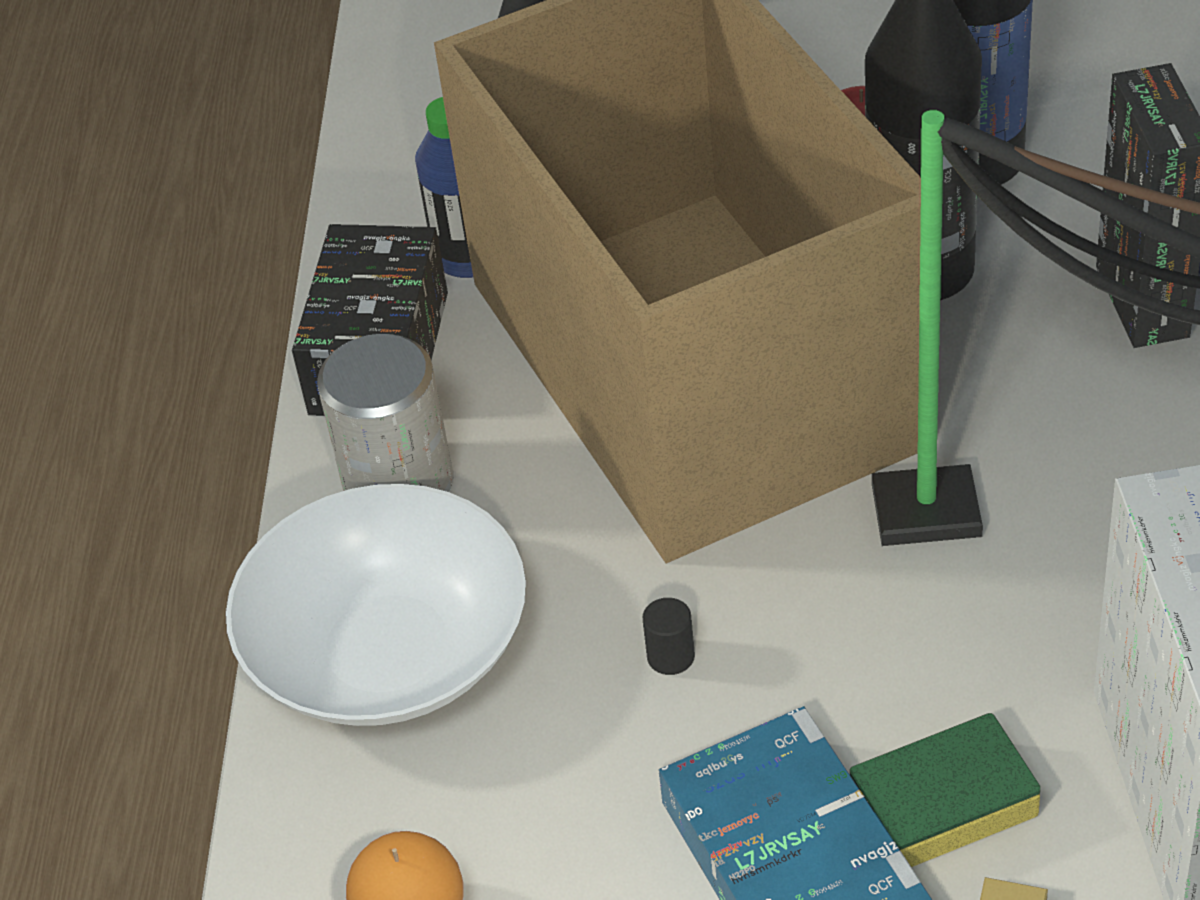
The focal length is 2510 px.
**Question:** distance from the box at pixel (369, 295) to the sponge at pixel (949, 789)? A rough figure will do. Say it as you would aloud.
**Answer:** fifty-four centimetres

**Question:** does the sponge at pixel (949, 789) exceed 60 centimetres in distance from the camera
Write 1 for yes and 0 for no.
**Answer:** 1

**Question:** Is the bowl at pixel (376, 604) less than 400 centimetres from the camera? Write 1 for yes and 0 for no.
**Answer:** 1

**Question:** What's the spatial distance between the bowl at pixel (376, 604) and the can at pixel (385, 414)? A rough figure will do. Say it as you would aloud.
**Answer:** twelve centimetres

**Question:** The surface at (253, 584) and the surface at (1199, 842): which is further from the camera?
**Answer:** the surface at (253, 584)

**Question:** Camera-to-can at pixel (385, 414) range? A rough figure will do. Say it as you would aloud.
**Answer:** one hundred fifty-seven centimetres

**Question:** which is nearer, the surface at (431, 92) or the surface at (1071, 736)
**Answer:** the surface at (1071, 736)

